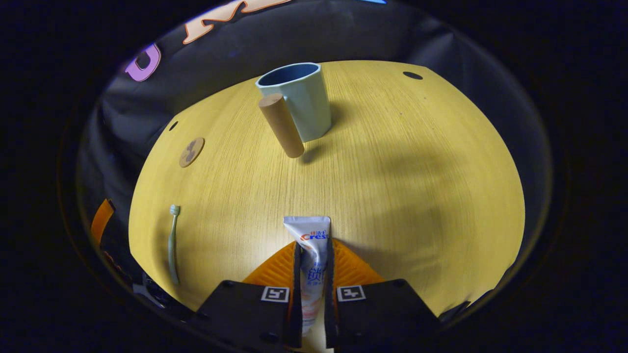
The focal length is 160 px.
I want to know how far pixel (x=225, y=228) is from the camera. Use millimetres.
172

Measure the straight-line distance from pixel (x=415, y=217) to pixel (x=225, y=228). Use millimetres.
224

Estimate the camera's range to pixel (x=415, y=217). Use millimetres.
137

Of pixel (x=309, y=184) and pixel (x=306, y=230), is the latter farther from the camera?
No.

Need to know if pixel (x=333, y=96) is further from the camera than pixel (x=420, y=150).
Yes.

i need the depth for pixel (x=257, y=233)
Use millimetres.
163

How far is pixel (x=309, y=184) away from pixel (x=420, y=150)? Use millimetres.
154

